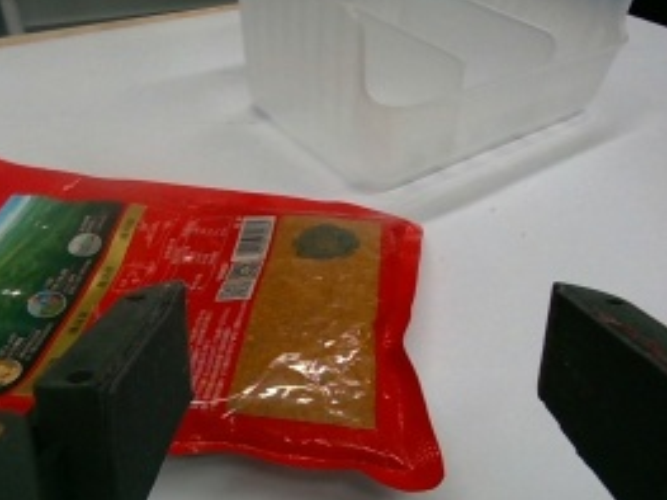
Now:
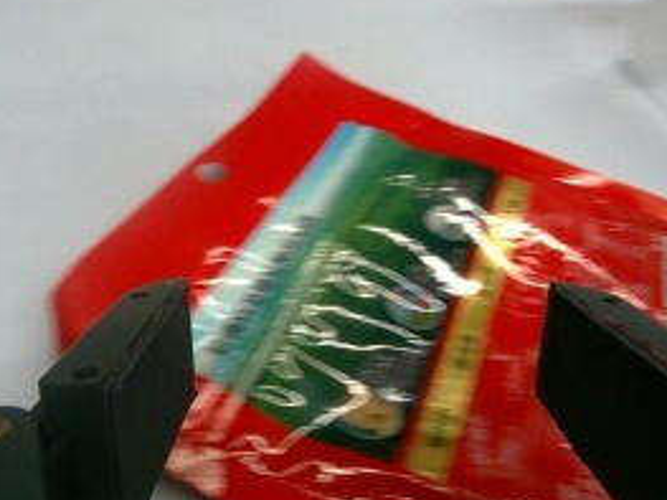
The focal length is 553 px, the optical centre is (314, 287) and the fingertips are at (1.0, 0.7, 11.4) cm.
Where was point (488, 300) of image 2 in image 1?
[102, 288]
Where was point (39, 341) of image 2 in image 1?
out of view
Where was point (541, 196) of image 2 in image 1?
[155, 212]
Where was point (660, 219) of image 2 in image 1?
[242, 207]
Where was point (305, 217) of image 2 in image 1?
out of view
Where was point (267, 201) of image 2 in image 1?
out of view
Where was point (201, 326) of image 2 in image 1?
out of view
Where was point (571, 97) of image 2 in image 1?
[210, 137]
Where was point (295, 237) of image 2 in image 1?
out of view
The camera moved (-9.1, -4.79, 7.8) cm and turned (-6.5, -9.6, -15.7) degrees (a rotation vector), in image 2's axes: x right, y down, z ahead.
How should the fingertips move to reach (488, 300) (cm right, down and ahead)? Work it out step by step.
Match in image 1: (102, 288)
Lens distortion: small
With the camera's turn undone = (102, 288) rotated by (6.5, 9.6, 15.7) degrees = (216, 184)
Shift in x = 216 - 488 = -272 px
Pixels from centre = 216 - 314 = -98 px
Depth = (focal length * move right - pixels from centre * move ahead) / shift = (553 * (-9.1) - (-98) * 7.8) / (-272) = (-5032.3 - (-764.4)) / (-272) = -4267.9 / (-272) = 15.7 cm
Right of the camera = (x - centre x) * depth / focal length = (488 - 314) * 15.7 / 553 = 4.9 cm
Down from the camera = (y - centre y) * depth / focal length = (300 - 287) * 15.7 / 553 = 0.4 cm
Offset = (right, down, depth) - fingertips = (4.9, 0.4, 15.7) - (1.0, 0.7, 11.4) = (3.9, -0.3, 4.3) cm
Between the fingers? no
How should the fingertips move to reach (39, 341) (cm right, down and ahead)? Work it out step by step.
Match in image 1: out of view, so can't triangulate
Depth by eye ≈ 13.5 cm
Right of the camera = (x - centre x) * depth / focal length = (39 - 314) * 13.5 / 553 = -6.7 cm
Down from the camera = (y - centre y) * depth / focal length = (341 - 287) * 13.5 / 553 = 1.3 cm
Offset = (right, down, depth) - fingertips = (-6.7, 1.3, 13.5) - (1.0, 0.7, 11.4) = (-7.7, 0.6, 2.1) cm
Between the fingers? no
